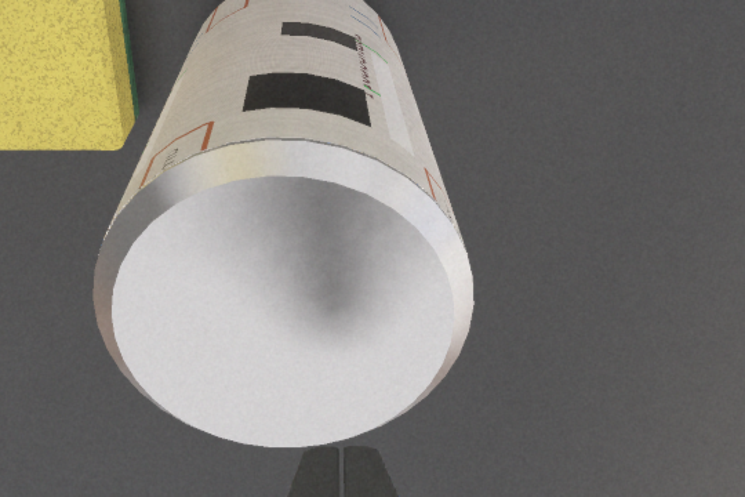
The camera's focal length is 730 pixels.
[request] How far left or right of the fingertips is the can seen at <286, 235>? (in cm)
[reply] 0.9 left
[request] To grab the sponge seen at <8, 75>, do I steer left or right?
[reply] left
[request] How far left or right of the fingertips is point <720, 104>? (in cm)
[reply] 12.5 right
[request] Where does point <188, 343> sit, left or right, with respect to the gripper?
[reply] left
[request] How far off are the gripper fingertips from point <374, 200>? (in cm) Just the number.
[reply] 4.1
